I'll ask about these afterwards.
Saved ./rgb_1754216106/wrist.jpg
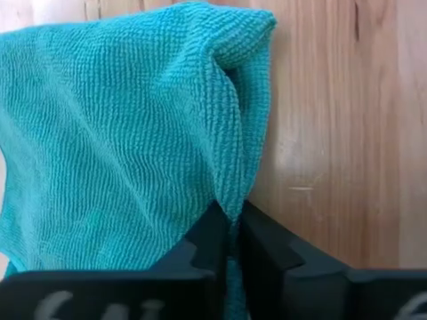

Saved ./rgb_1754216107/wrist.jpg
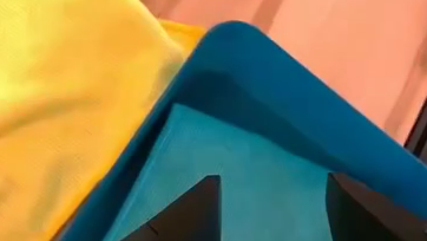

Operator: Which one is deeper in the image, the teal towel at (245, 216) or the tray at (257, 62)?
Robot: The teal towel sits farther back.
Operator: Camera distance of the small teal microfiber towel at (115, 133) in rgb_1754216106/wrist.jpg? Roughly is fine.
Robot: Maybe 0.11 meters.
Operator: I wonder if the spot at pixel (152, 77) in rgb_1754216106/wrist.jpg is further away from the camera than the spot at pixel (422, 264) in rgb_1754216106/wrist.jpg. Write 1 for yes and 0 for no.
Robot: 1
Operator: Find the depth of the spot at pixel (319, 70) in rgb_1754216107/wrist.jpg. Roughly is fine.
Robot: The spot at pixel (319, 70) in rgb_1754216107/wrist.jpg sits about 0.26 meters away.
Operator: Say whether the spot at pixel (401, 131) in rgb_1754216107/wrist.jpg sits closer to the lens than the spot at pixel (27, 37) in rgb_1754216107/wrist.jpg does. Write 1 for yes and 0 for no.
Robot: 0
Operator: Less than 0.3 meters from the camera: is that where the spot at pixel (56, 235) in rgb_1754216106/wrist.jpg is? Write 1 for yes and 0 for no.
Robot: 1
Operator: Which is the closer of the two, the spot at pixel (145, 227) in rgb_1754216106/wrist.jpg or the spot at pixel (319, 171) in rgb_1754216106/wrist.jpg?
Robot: The spot at pixel (319, 171) in rgb_1754216106/wrist.jpg is closer to the camera.
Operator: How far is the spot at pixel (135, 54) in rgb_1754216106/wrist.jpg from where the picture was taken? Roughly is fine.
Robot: It's 0.10 meters away.
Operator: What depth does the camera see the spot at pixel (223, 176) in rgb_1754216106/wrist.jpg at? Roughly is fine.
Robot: 0.09 meters or so.
